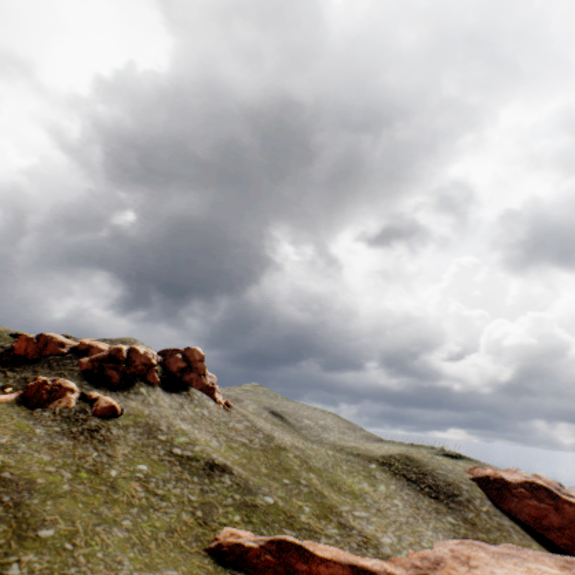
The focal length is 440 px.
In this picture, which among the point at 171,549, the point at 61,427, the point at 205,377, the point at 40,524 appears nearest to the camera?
the point at 40,524

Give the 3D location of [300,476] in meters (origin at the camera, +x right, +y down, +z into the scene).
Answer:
(2.01, 25.84, 60.06)

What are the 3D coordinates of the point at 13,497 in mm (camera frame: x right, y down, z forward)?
(-22905, 17796, 38985)

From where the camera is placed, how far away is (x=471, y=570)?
47.3 m

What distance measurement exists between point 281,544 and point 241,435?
90.4 ft

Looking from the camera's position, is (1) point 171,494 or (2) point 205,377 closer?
(1) point 171,494

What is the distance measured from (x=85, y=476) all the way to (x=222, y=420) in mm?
26945

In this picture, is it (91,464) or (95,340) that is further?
(95,340)

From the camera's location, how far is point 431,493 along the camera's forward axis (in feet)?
215

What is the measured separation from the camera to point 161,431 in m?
58.4

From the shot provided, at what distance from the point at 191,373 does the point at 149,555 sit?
40.1 meters

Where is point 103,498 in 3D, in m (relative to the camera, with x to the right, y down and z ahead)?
(-16.97, 19.90, 42.73)

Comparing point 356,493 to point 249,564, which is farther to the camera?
point 356,493

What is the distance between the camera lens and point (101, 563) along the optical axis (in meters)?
34.1

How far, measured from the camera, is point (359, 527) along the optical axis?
5077cm

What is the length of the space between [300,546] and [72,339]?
52.0 metres

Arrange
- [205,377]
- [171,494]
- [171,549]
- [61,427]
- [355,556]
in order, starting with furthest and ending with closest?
[205,377] → [61,427] → [171,494] → [355,556] → [171,549]

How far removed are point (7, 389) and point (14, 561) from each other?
31788mm

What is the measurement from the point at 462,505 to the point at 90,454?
167ft

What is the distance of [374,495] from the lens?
200ft

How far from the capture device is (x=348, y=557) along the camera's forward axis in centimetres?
4185

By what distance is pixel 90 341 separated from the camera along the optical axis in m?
71.1

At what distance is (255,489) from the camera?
172ft
